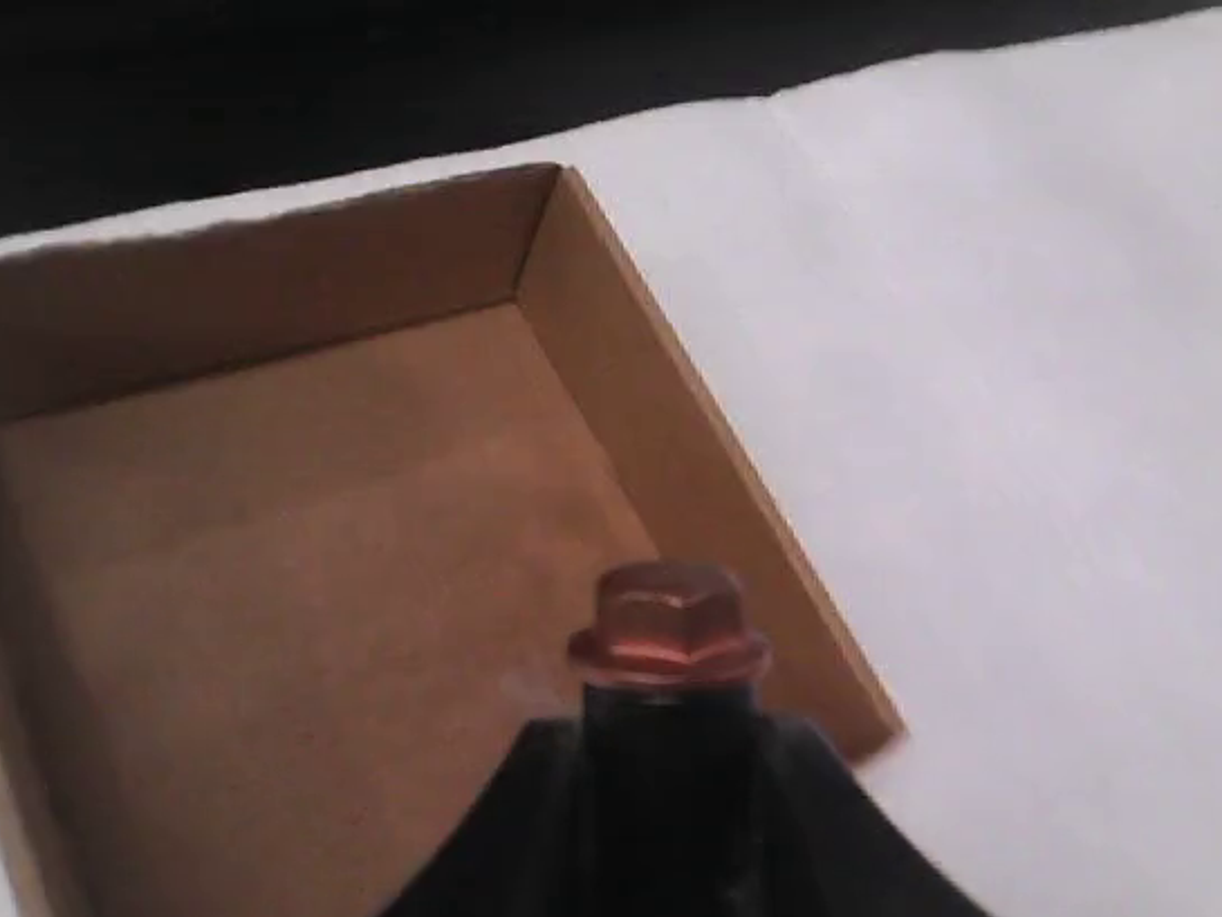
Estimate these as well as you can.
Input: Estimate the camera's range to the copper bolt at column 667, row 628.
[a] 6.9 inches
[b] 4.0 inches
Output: [b] 4.0 inches
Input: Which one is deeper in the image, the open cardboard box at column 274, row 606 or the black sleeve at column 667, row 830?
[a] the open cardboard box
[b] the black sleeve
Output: [a] the open cardboard box
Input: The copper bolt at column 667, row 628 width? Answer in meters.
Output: 0.016 meters.
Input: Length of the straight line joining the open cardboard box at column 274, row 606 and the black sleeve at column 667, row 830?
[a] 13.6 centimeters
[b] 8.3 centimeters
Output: [a] 13.6 centimeters
